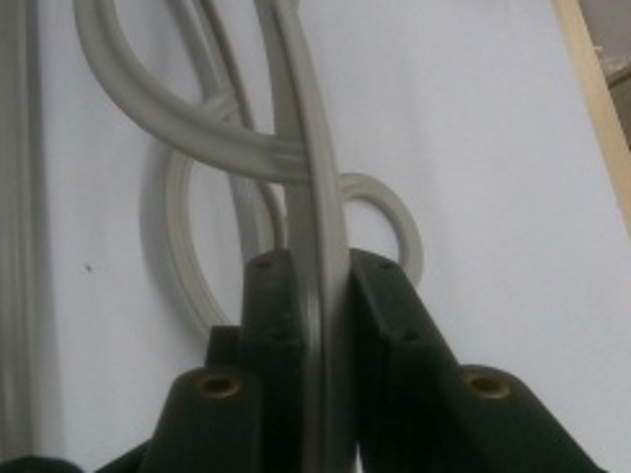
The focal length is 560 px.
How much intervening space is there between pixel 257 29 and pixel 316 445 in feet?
0.747

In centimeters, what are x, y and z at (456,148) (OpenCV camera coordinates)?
(7.9, -5.0, 32.9)

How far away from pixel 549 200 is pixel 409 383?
0.323 meters

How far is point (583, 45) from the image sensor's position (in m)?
0.537

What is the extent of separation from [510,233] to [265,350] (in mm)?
282

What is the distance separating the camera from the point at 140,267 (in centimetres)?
19.5

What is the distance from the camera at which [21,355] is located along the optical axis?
162 millimetres

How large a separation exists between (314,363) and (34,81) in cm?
16.5

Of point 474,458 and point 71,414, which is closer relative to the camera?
point 474,458

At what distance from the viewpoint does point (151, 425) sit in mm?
179

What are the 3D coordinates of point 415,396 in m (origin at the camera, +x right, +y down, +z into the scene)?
(0.013, 0.022, 0.076)

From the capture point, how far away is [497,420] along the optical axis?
64mm

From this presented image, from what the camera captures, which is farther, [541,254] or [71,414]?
[541,254]

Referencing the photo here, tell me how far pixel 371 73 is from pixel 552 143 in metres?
0.156

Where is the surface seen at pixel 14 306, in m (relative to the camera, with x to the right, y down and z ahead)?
(-0.093, 0.022, 0.166)

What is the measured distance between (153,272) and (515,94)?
0.945ft

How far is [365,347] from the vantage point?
0.277 ft

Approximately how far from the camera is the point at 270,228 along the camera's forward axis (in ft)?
0.749

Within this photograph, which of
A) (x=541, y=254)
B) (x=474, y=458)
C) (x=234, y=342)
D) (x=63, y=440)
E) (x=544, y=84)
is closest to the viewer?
(x=474, y=458)

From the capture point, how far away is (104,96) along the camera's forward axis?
21.0 centimetres

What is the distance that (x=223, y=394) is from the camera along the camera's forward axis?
6.6 centimetres

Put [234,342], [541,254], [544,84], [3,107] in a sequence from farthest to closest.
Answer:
1. [544,84]
2. [541,254]
3. [3,107]
4. [234,342]

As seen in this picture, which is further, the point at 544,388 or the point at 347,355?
the point at 544,388
